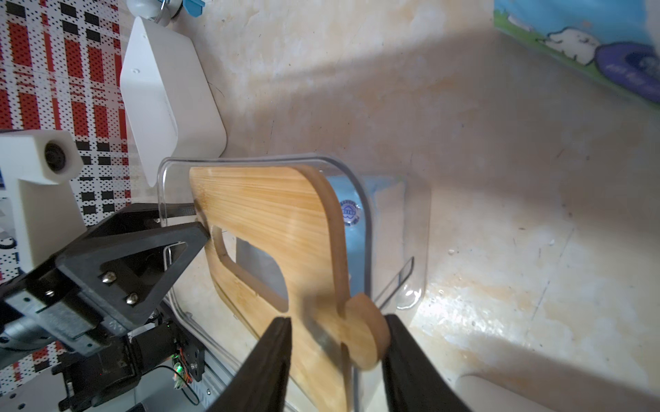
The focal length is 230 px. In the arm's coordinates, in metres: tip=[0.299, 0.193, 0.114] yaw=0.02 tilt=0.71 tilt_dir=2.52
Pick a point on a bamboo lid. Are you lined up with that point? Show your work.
Bamboo lid: at (272, 210)
Spot straight below the gripper: (333, 334)
Gap right in the picture ≈ -0.026 m
Gap up in the picture ≈ 0.048 m
Picture right, in the arm's axes = (cos(yaw), sin(yaw)) = (cos(0.02), sin(0.02)) = (1.000, 0.020)
Picture up, in the arm's axes = (-sin(yaw), cos(yaw)) = (-0.020, 1.000)
Move = gap right · picture right + gap up · picture up = -0.026 · (1.000, 0.020) + 0.048 · (-0.020, 1.000) = (-0.027, 0.047) m
Goal = tip + move = (0.299, 0.193) + (-0.027, 0.047) = (0.272, 0.240) m
Length of the move = √((-0.027)² + 0.047²) = 0.054 m
Lined up (within 0.02 m)? 0.054 ≥ 0.02, so no
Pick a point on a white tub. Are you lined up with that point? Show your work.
White tub: at (167, 96)
Spot straight below the gripper: (333, 334)
Gap right in the picture ≈ -0.257 m
Gap up in the picture ≈ 0.152 m
Picture right, in the arm's axes = (cos(yaw), sin(yaw)) = (cos(0.02), sin(0.02)) = (1.000, 0.020)
Picture up, in the arm's axes = (-sin(yaw), cos(yaw)) = (-0.020, 1.000)
Move = gap right · picture right + gap up · picture up = -0.257 · (1.000, 0.020) + 0.152 · (-0.020, 1.000) = (-0.260, 0.147) m
Goal = tip + move = (0.299, 0.193) + (-0.260, 0.147) = (0.039, 0.340) m
Length of the move = √((-0.260)² + 0.147²) = 0.299 m
Lined up (within 0.02 m)? 0.299 ≥ 0.02, so no
